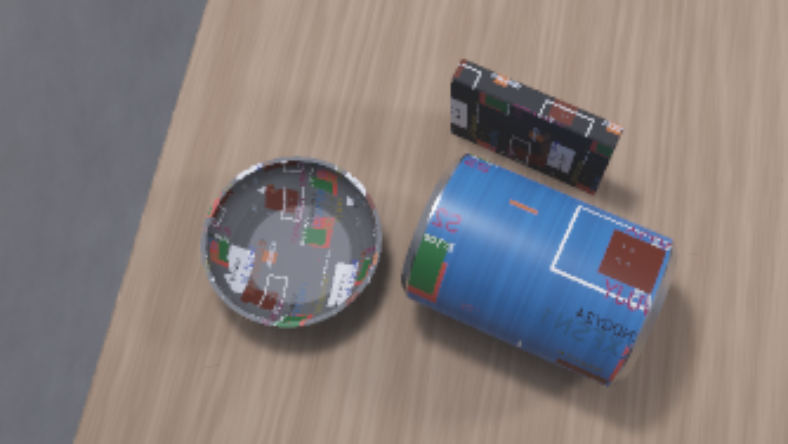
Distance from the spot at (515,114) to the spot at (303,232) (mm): 124
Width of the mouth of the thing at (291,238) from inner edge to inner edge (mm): 82
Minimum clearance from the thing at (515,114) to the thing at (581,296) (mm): 24
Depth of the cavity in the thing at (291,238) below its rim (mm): 23
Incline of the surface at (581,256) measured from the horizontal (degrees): 2
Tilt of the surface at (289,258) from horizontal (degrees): 0
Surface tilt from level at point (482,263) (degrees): 30
